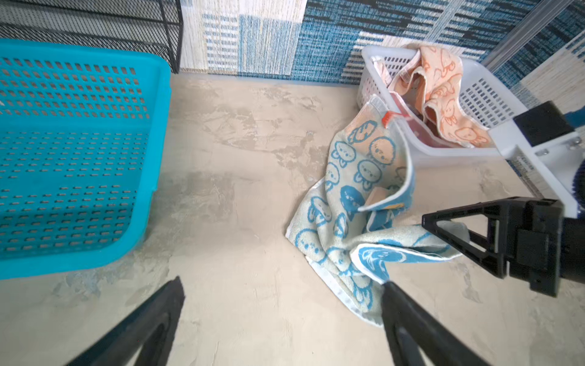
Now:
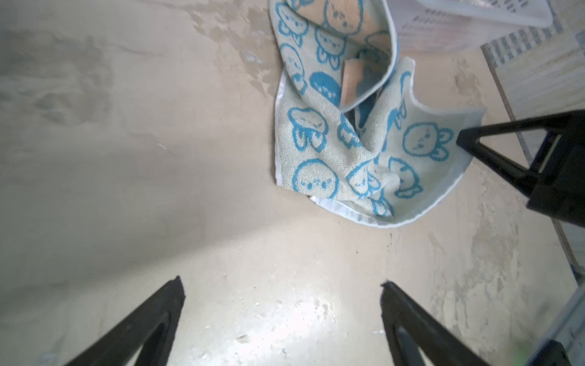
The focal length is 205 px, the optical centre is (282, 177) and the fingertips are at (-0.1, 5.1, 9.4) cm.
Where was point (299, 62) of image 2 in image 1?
[337, 175]
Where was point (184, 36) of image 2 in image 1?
[272, 168]
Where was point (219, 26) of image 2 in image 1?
[292, 160]
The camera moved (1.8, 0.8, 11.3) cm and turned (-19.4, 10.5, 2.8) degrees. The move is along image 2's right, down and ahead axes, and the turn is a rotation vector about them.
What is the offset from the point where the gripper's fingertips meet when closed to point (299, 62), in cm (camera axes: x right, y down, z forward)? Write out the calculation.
In image 1: (337, 175)
Lens distortion: small, but non-square pixels can throw off triangulation
Estimated depth ≈ 26.0 cm
Right of the camera ≈ 2.3 cm
Down from the camera ≈ -13.6 cm
From the fingertips = (right, down, depth) - fingertips = (2.3, -13.6, 26.0) - (-0.1, 5.1, 9.4) = (2.4, -18.7, 16.6) cm
Would the fingertips close on that exact spot? no
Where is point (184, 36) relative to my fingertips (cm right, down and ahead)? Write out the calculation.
In image 1: (272, 168)
Lens distortion: small, but non-square pixels can throw off triangulation
Estimated depth ≈ 21.6 cm
Right of the camera ≈ -10.3 cm
Down from the camera ≈ -13.8 cm
From the fingertips = (right, down, depth) - fingertips = (-10.3, -13.8, 21.6) - (-0.1, 5.1, 9.4) = (-10.2, -18.9, 12.2) cm
Would the fingertips close on that exact spot? no
